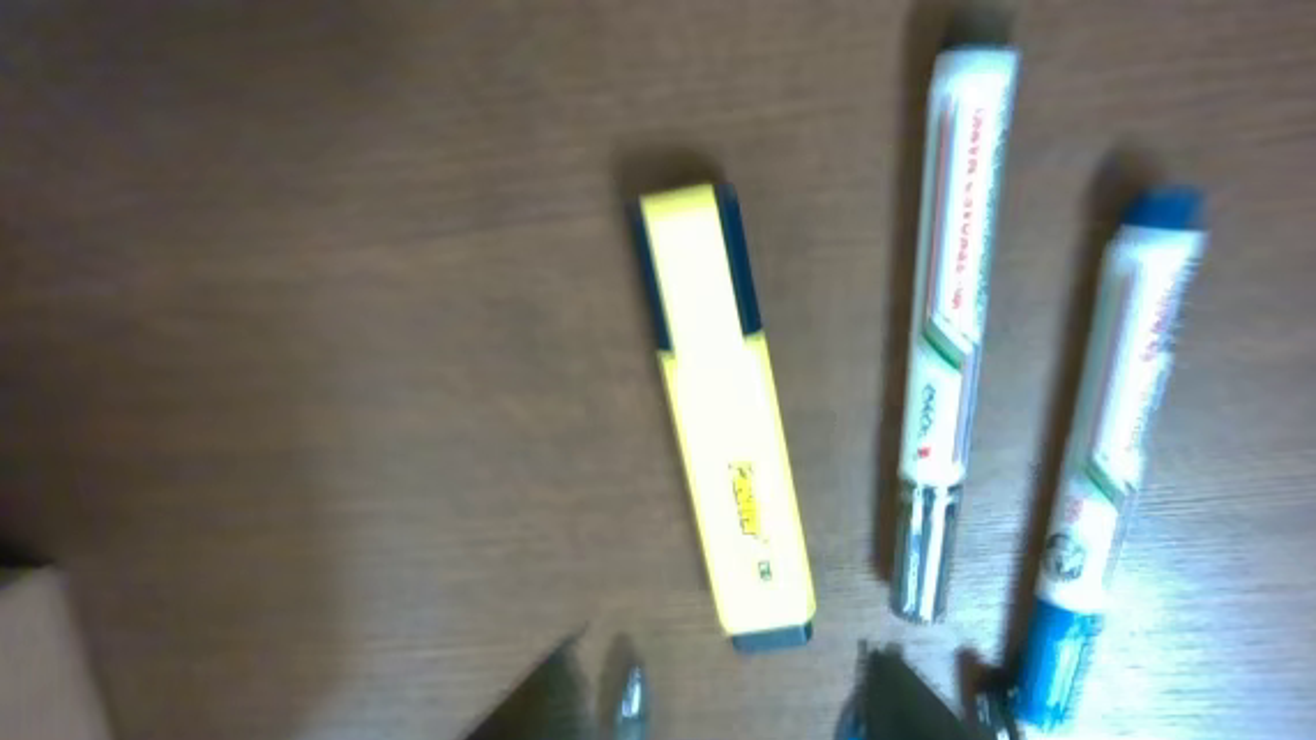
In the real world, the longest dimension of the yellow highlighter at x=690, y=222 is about 11.5 cm.
